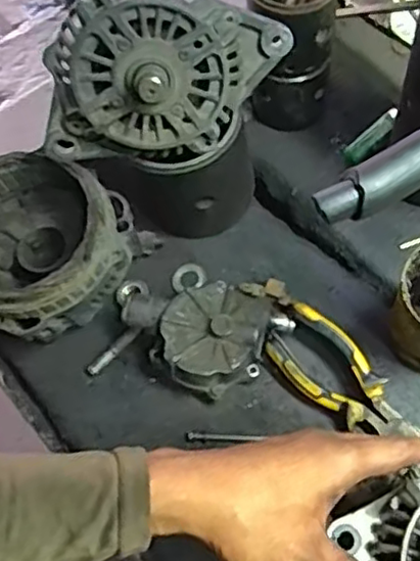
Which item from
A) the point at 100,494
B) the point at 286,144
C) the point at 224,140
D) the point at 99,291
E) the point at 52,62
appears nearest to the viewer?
the point at 100,494

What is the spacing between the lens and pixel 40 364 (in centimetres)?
61.2

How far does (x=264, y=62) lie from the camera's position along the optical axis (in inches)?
19.14

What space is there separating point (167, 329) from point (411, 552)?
0.249 metres

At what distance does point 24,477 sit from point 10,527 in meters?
0.024

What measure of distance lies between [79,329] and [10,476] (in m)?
0.240

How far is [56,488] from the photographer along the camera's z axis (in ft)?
1.236

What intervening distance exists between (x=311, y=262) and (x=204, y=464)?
26.9cm

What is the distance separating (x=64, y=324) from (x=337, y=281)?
24.2 cm

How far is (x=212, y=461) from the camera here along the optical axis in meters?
0.394

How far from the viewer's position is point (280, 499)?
0.380 m

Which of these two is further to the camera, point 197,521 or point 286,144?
point 286,144

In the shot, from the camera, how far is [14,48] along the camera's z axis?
7.648 ft

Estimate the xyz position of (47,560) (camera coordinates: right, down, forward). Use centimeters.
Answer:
(-8.2, 14.4, 38.5)

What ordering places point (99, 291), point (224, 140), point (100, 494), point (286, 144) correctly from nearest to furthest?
point (100, 494), point (224, 140), point (99, 291), point (286, 144)

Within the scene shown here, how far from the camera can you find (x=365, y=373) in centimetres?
53.1

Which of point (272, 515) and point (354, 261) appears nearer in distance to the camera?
point (272, 515)

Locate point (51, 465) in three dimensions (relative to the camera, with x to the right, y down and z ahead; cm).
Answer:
(-8.2, 9.7, 38.8)

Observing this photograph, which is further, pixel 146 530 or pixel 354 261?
pixel 354 261

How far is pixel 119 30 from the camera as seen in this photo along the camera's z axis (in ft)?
1.469

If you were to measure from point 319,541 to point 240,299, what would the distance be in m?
0.222

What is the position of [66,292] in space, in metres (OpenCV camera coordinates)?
(-0.107, 0.006, 0.532)

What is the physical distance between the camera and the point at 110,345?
0.599m
